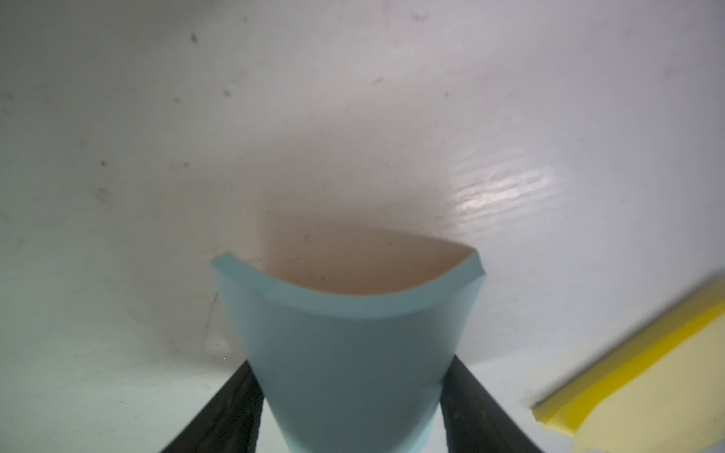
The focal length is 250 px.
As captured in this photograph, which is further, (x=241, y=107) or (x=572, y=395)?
(x=572, y=395)

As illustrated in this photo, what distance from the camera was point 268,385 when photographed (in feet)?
0.256

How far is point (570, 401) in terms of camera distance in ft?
0.269

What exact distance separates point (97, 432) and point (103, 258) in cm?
9.1

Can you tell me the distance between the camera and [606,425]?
90mm

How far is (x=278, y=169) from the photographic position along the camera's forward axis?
52 millimetres

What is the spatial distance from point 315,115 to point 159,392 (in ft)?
0.335

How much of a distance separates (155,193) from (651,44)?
0.311 ft

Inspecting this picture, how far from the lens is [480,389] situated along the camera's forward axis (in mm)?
76

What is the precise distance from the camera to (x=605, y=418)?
0.088 metres

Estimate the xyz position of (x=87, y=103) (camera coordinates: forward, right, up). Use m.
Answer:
(0.046, -0.050, 0.021)

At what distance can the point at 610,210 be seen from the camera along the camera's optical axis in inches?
2.17

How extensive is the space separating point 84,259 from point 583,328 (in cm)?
13.1

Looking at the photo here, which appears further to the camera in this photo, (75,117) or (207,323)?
(207,323)

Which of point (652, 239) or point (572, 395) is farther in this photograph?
point (572, 395)

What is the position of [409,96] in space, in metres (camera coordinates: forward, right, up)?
(0.046, 0.009, 0.021)

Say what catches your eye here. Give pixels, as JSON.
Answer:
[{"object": "light blue sticky note", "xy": [344, 353]}]

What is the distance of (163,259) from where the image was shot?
6.2 cm
